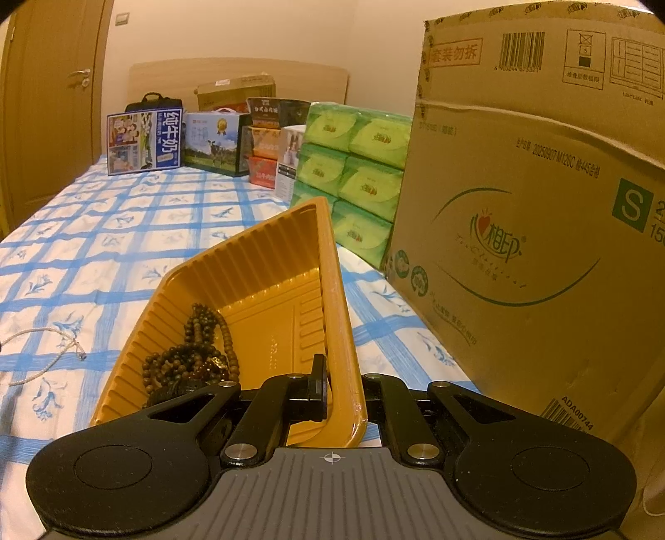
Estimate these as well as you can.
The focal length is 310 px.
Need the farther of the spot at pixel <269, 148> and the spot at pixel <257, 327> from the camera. The spot at pixel <269, 148>
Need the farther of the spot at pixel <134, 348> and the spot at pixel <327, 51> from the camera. The spot at pixel <327, 51>
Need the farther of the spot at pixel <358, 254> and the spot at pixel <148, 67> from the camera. The spot at pixel <148, 67>
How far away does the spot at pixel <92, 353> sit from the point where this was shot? 0.259 meters
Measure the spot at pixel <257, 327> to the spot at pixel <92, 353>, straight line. 0.195 meters
